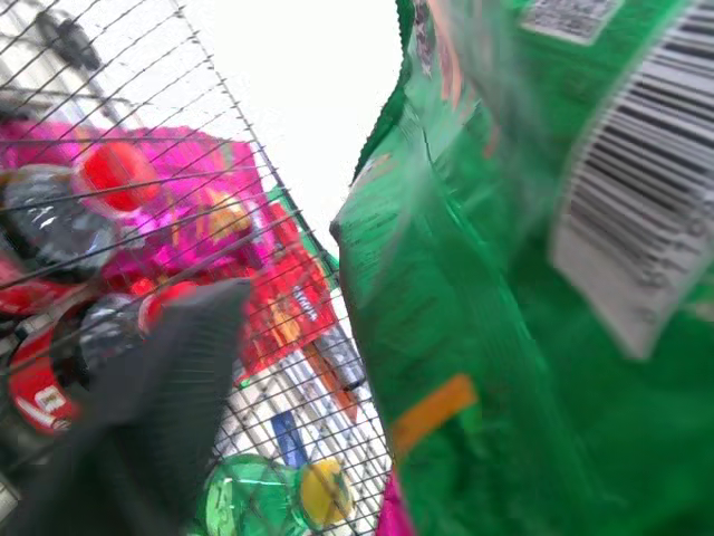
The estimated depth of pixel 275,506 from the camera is 0.253 m.
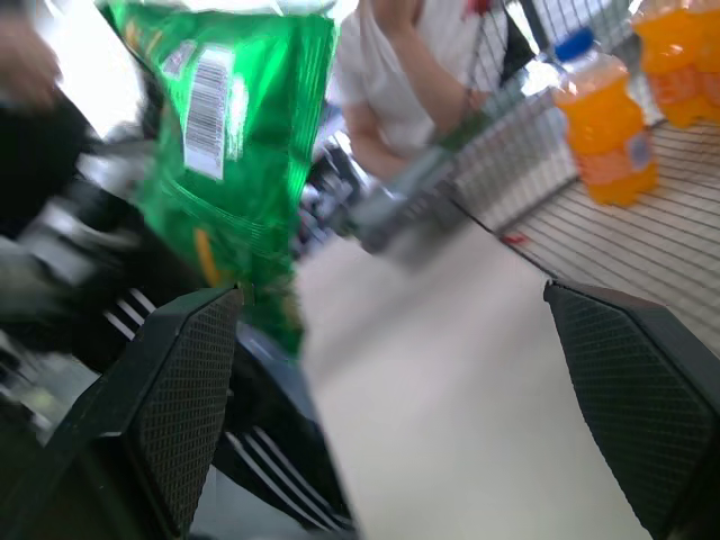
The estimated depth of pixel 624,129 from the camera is 0.357 m.
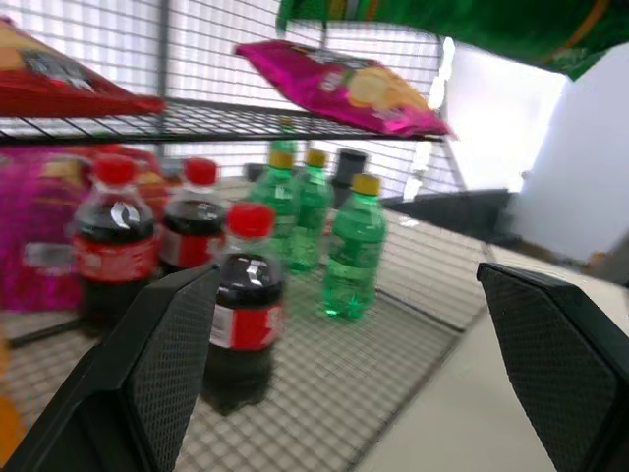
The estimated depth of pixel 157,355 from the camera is 0.065 m.
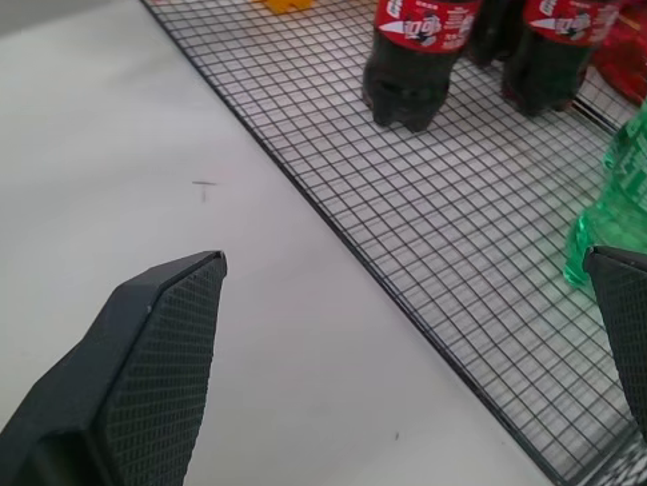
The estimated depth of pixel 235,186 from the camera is 0.312 m.
